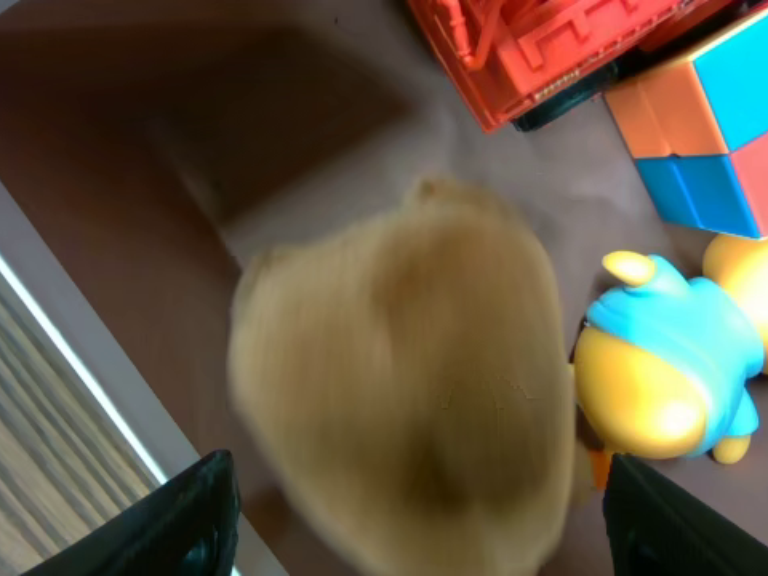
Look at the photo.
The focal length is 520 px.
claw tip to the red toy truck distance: 83 mm.
